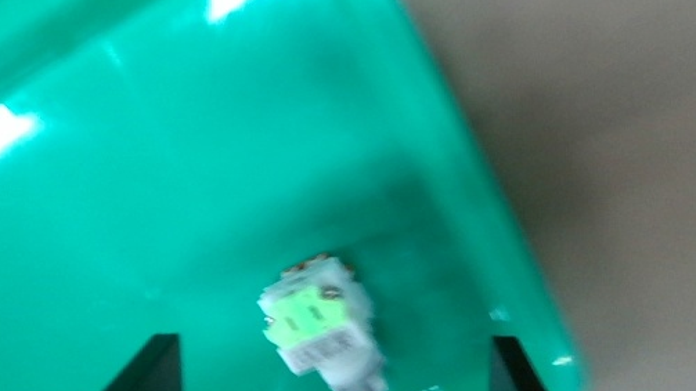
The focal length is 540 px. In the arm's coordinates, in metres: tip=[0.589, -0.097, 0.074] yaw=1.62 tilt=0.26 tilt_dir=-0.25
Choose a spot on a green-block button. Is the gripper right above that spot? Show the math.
Green-block button: pixel (321, 329)
Going straight down, the gripper lands at: (360, 232)
Gap right in the picture ≈ -0.013 m
Gap up in the picture ≈ -0.028 m
Picture right, in the arm's axes = (cos(yaw), sin(yaw)) = (cos(1.62), sin(1.62)) = (-0.049, 0.999)
Picture up, in the arm's axes = (-sin(yaw), cos(yaw)) = (-0.999, -0.049)
Move = gap right × picture right + gap up × picture up = -0.013 × (-0.049, 0.999) + (-0.028) × (-0.999, -0.049) = (0.029, -0.012) m
Goal = tip + move = (0.589, -0.097) + (0.029, -0.012) = (0.618, -0.109) m
Length of the move = √(0.029² + (-0.012)²) = 0.031 m
Lined up (within 0.02 m)? 0.031 ≥ 0.02, so no
